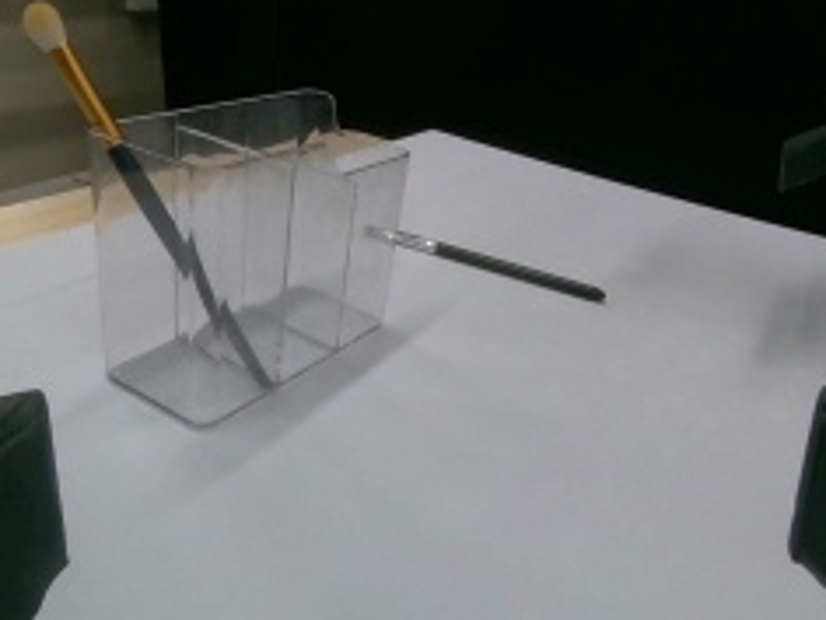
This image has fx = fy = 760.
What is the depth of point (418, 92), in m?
1.367
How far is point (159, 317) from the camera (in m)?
0.275
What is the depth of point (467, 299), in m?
0.411
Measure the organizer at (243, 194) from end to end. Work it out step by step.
True size ≈ 12.3 cm
Endpoints: (243, 99), (267, 389)
Apparent size = √((267 − 243)² + (389 − 99)²) = 291 px
